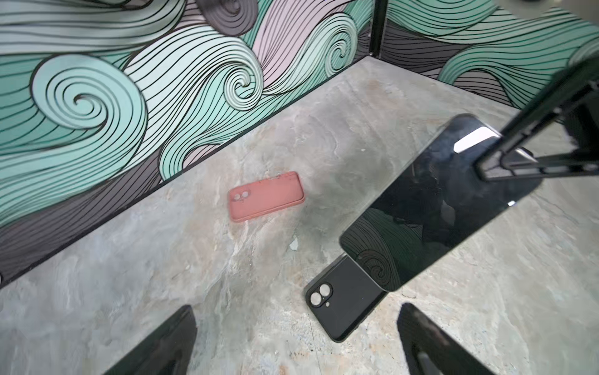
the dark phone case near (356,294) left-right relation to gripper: right
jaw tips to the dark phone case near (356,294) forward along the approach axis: 15.0 cm
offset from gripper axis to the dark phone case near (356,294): right: 9.3 cm; down: 17.4 cm
